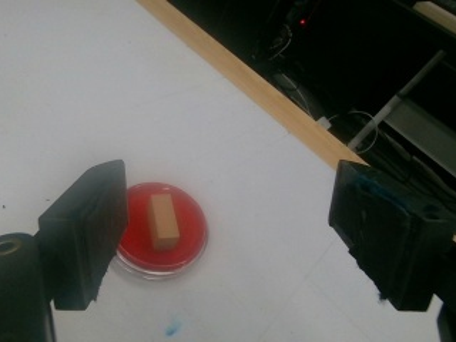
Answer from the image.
the wooden block length estimate = 38 mm
distance the wooden block at pixel (164, 221) to the red dish at pixel (188, 231) = 33 mm
the wooden block width estimate = 16 mm
